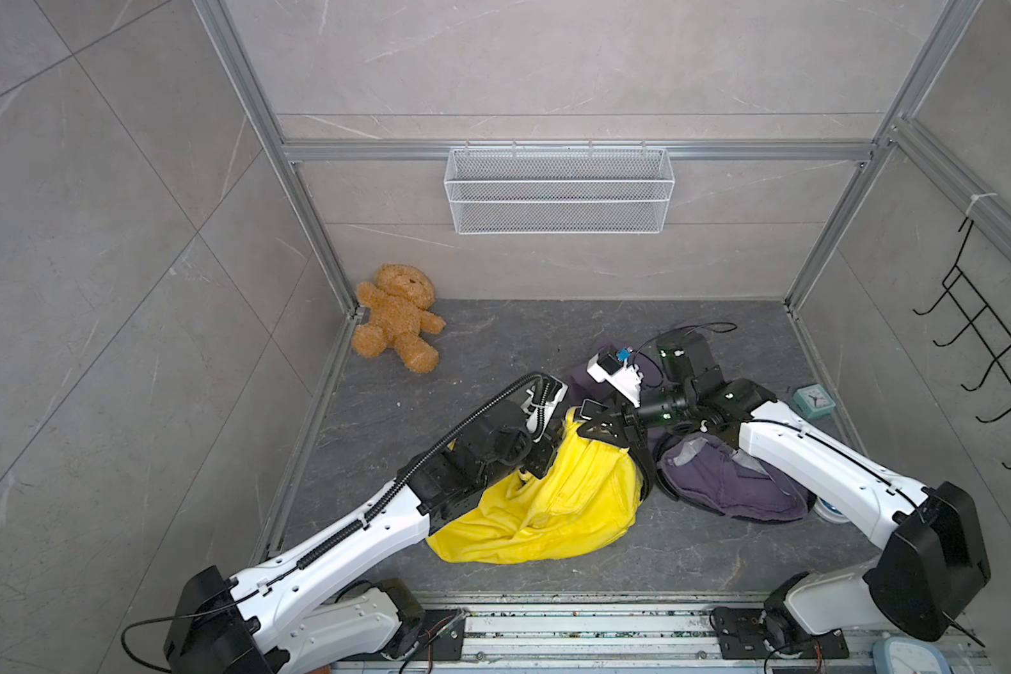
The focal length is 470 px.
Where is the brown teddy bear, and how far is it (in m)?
(396, 305), 1.097 m
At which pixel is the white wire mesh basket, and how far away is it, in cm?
(476, 191), 91.0 cm
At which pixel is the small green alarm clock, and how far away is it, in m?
(812, 401), 1.012 m
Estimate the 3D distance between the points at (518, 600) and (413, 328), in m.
0.63
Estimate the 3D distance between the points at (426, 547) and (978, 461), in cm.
92.8
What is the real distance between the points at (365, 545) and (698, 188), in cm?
92.4
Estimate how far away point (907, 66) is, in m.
0.83
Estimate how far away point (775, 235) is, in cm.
110.8
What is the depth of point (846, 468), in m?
0.48
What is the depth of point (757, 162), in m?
0.97
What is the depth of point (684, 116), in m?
0.90
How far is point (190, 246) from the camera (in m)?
0.72
